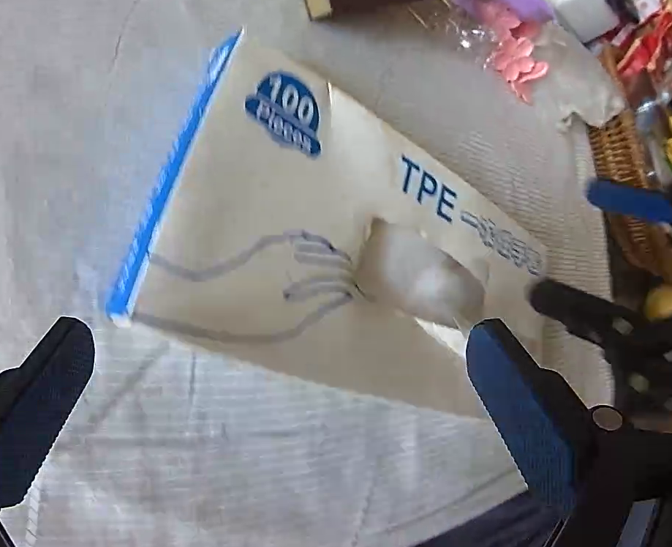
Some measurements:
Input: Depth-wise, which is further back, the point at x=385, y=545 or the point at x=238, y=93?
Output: the point at x=385, y=545
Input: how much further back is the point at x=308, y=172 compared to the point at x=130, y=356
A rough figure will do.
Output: 4 cm
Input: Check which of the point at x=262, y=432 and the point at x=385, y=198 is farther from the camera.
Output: the point at x=385, y=198
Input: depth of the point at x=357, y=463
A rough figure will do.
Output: 20 cm
